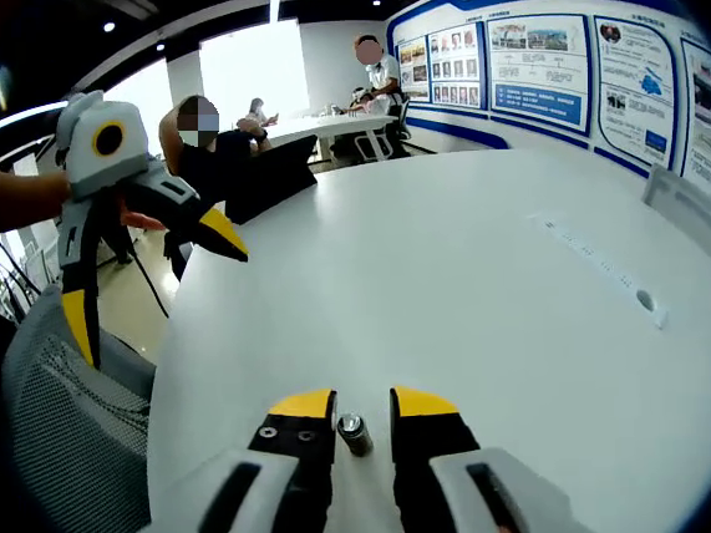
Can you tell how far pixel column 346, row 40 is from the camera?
Estimated at 3.176 m.
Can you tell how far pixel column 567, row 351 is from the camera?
Estimated at 0.177 m.
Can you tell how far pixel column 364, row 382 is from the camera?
Estimated at 0.198 m.
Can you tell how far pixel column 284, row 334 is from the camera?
Estimated at 0.250 m.
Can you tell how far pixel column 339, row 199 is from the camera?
Estimated at 0.505 m.
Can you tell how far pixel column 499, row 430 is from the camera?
Estimated at 0.143 m.
